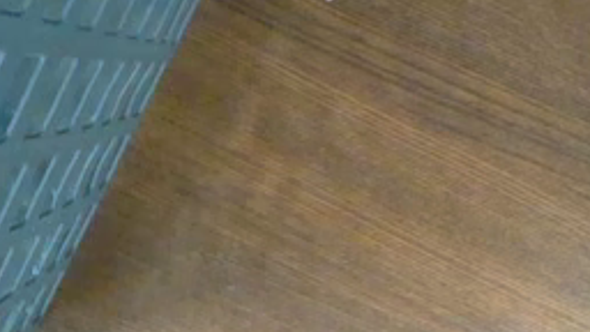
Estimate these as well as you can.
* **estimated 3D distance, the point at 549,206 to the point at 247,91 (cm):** 16.9
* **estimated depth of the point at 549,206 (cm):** 37.6
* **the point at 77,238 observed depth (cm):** 40.4
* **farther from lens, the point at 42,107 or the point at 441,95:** point at 441,95
